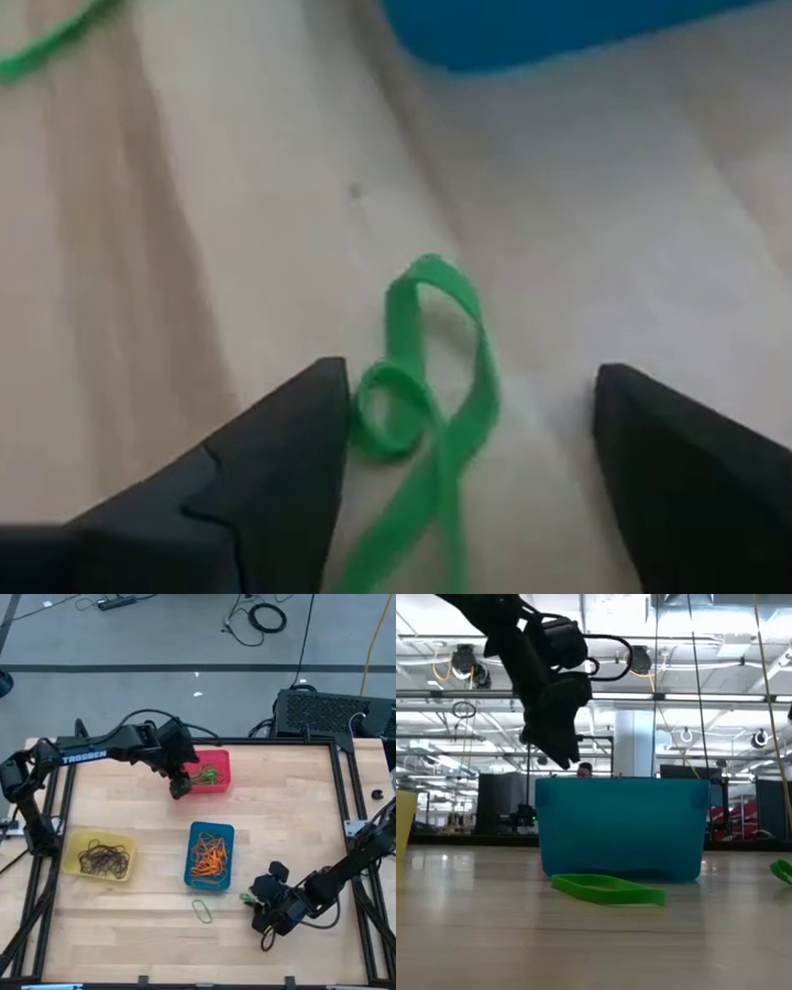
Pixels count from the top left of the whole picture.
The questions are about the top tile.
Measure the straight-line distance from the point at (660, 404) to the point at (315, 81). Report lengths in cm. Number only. 9.0
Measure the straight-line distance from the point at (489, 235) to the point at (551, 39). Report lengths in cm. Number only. 3.9
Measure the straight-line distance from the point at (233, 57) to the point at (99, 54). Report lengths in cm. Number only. 3.0
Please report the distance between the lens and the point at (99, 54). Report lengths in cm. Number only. 14.6
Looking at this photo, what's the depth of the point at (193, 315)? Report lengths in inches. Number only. 4.8
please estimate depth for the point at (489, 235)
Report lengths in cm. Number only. 12.1
